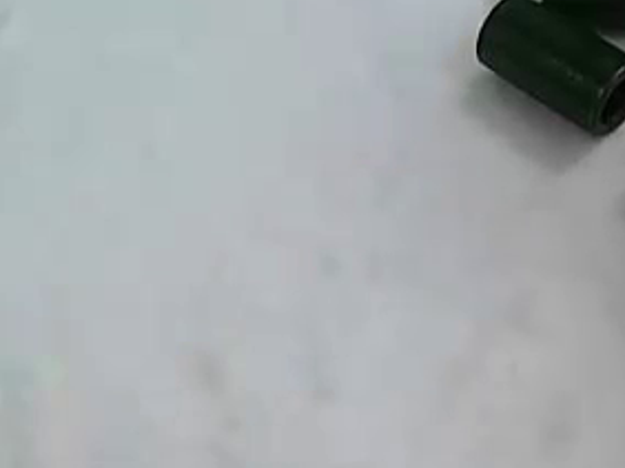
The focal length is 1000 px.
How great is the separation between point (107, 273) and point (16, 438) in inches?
1.60

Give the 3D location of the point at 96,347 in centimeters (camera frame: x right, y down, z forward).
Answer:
(-4.7, 2.5, 21.7)

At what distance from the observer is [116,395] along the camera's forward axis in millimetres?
210

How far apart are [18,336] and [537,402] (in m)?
0.115

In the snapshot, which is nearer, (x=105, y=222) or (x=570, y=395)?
(x=570, y=395)

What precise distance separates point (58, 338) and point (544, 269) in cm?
10.6

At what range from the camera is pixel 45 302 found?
226mm

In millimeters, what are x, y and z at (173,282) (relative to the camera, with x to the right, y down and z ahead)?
(-30, 11, 220)

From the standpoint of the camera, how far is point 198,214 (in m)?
0.227

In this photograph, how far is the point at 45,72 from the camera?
26.2 centimetres

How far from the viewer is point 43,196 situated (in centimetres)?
24.2

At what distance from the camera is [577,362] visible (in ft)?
0.615

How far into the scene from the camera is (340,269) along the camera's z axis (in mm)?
211

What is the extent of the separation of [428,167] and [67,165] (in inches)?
3.46

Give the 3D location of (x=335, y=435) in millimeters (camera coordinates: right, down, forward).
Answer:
(5, 39, 193)

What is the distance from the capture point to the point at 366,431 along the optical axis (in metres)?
0.192

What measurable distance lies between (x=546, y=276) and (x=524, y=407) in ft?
0.092

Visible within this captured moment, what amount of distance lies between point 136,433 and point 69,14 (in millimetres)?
120

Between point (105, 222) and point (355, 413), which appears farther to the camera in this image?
point (105, 222)

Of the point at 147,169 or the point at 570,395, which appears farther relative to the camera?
the point at 147,169

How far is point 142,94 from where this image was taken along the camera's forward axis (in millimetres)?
249
